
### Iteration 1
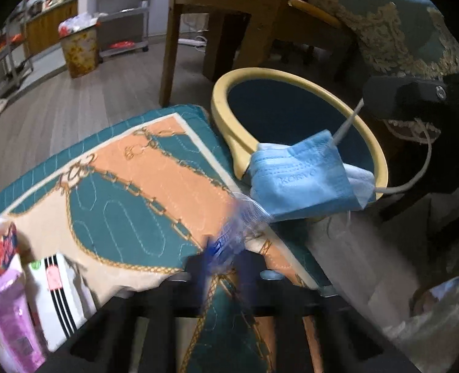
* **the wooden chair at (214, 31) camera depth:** 0.541 m
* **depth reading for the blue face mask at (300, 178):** 0.106 m
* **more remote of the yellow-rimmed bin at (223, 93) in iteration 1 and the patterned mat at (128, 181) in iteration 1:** the yellow-rimmed bin
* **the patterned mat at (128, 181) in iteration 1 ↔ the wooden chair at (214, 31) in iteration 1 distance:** 0.714 m

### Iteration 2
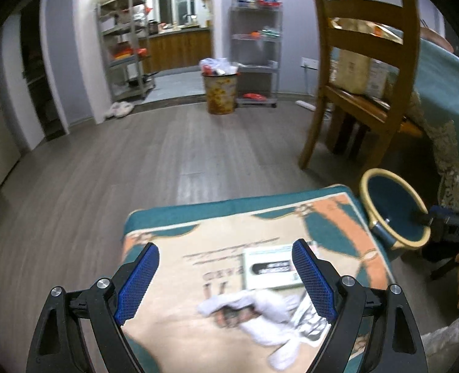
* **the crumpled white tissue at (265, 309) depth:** 0.208 m

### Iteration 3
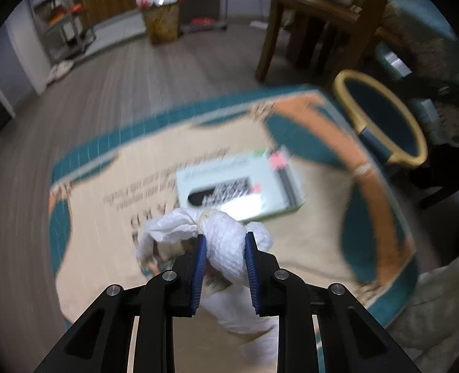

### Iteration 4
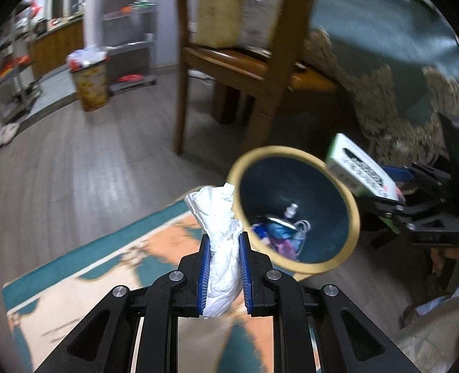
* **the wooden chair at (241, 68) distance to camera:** 0.302 m
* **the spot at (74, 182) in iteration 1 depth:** 0.133 m
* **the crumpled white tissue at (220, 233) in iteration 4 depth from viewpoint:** 0.119 m
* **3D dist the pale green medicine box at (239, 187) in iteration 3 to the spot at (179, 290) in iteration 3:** 0.132 m
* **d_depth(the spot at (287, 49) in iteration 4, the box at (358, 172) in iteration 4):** 0.053 m
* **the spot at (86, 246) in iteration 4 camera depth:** 0.217 m
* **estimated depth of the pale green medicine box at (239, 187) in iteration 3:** 0.190 m
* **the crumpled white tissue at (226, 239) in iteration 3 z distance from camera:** 0.114 m
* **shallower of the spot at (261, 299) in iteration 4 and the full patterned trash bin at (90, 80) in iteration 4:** the spot at (261, 299) in iteration 4
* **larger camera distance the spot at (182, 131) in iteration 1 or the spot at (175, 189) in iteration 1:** the spot at (182, 131) in iteration 1
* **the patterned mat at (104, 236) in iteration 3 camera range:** 0.176 m
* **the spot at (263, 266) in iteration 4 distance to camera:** 0.086 m
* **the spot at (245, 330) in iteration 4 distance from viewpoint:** 0.193 m
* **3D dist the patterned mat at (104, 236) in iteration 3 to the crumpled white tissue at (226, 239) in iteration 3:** 0.157 m
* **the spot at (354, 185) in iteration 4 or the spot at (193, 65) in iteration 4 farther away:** the spot at (193, 65) in iteration 4
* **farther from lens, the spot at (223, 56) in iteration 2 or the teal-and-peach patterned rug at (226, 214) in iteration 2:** the spot at (223, 56) in iteration 2
